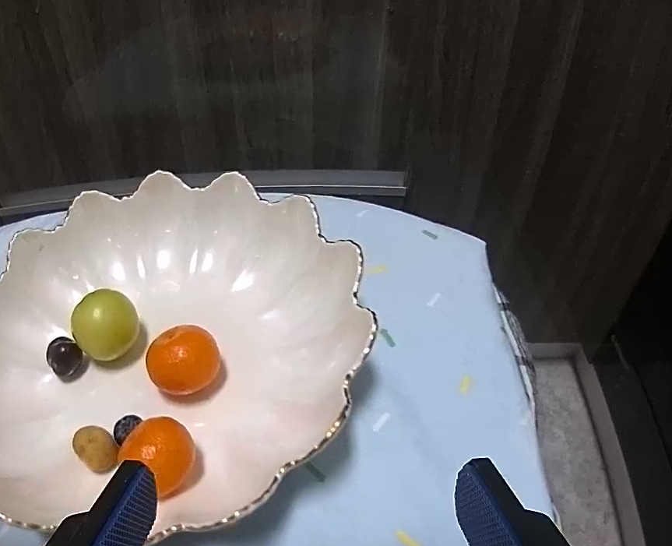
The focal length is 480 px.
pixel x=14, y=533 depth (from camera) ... 21.7 cm
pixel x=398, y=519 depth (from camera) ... 24.4 cm
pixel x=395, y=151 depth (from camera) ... 57.8 cm
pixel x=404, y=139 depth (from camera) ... 56.7 cm
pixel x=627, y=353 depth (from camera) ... 69.8 cm
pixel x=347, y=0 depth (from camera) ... 44.6 cm
